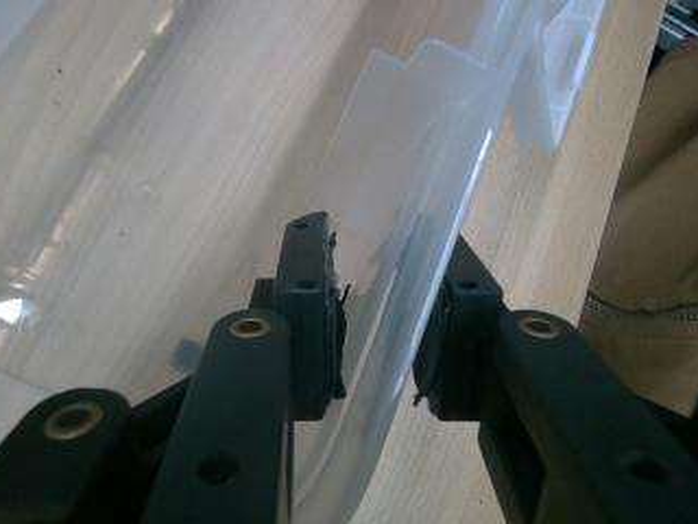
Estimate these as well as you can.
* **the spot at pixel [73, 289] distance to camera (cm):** 15.0
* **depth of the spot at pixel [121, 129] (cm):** 16.3
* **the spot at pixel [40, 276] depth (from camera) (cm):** 14.8
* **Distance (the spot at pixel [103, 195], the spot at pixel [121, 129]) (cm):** 2.5
